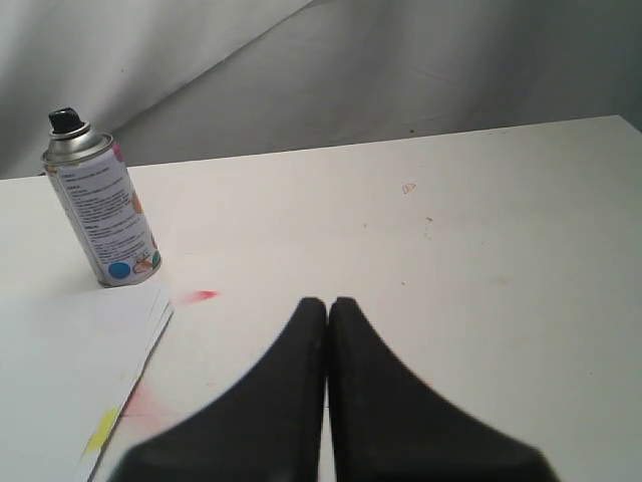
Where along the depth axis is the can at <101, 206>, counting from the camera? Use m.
The can at <101, 206> sits about 0.418 meters away.
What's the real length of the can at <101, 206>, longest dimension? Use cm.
around 16.6 centimeters
